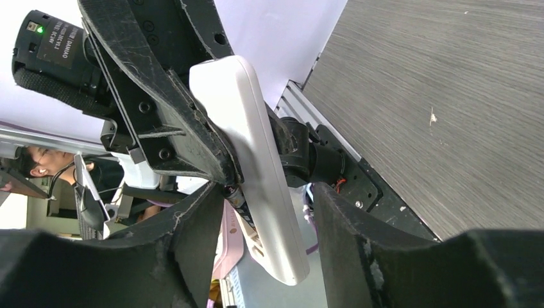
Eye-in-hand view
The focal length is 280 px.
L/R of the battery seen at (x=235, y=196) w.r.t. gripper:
Left
